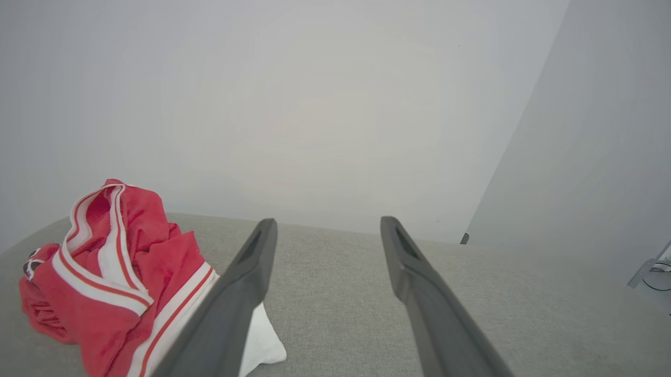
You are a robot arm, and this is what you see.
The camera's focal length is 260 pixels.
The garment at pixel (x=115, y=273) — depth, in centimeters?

About 21.6cm.

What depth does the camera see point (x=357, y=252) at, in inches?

That's 15.4in.

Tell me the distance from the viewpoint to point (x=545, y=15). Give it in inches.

Its depth is about 20.3in.

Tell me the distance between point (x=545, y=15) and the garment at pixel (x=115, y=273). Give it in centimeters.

82.1cm or so.

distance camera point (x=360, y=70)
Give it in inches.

Roughly 20.7in.

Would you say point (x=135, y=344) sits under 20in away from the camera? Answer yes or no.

yes

